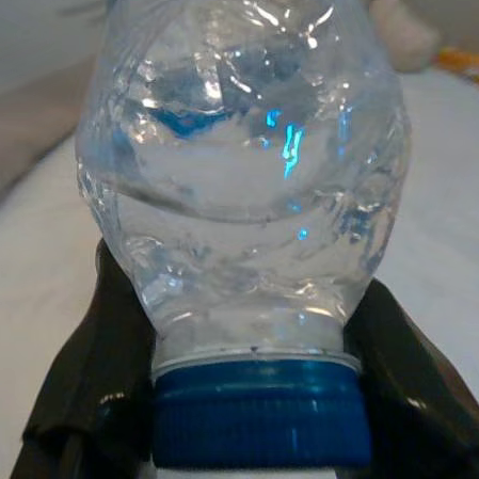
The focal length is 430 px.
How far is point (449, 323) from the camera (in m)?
0.308
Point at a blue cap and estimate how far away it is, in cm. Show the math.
Location: (213, 399)
Edges: (154, 416), (364, 412)
Span in pixels = √((364 - 154)² + (416 - 412)²) = 210 px
True span ≈ 3.0 cm
Depth = focal length · true span / span in pixels = 430 · 3.0 / 210 = 6.1 cm
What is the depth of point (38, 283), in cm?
28.9
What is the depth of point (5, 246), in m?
0.315
